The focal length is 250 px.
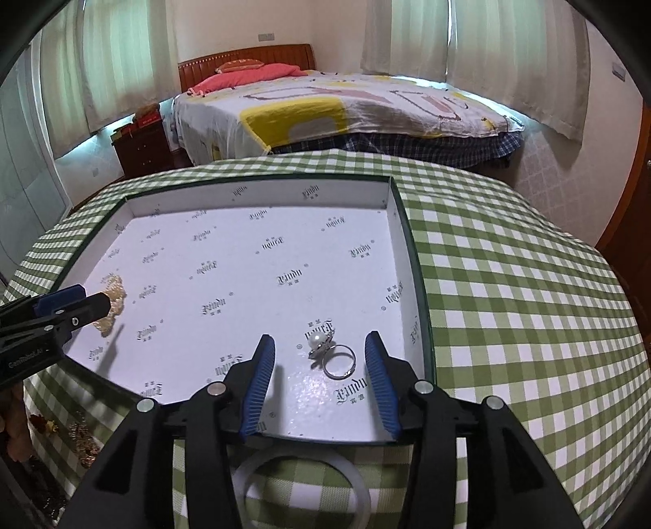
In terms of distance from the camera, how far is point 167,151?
156.2 centimetres

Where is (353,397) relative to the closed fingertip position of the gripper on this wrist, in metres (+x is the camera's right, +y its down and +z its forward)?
(0.018, 0.026, -0.007)

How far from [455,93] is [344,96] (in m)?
1.04

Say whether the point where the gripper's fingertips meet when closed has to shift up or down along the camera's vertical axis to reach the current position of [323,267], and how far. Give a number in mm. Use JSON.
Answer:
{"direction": "up", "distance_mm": 46}

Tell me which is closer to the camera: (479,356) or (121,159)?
(479,356)

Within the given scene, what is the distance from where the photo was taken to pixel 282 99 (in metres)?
0.42

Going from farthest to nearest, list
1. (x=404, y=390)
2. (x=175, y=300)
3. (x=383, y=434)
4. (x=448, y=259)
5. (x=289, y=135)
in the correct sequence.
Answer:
(x=289, y=135) > (x=448, y=259) > (x=175, y=300) > (x=383, y=434) > (x=404, y=390)

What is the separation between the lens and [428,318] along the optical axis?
0.11m

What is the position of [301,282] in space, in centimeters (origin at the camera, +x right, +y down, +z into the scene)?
(-1.2, 0.2, 17.6)

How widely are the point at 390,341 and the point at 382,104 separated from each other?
1.861 ft

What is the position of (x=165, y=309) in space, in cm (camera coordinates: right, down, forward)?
(-11.7, 2.2, 16.4)

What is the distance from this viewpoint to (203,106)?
1.833 ft

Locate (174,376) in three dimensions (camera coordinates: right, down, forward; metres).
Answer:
(-0.091, 0.061, 0.130)

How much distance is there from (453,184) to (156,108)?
2.19 m

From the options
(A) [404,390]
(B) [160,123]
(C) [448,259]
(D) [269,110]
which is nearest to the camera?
(A) [404,390]

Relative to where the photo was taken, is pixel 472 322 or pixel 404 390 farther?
pixel 472 322

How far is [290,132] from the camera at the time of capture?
40.6cm

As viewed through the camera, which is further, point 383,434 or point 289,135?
point 289,135

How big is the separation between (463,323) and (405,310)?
0.155 ft

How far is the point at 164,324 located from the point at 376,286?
0.16 m

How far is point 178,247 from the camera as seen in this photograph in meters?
0.21

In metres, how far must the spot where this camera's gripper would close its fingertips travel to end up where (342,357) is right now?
0.02

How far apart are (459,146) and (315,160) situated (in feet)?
2.15

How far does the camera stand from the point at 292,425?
11.3 cm

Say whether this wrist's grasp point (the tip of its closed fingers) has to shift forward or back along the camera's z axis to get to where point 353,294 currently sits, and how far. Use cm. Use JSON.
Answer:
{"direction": "forward", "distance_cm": 3.8}

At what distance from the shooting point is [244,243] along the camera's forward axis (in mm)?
207

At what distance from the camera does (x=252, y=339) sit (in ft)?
0.48
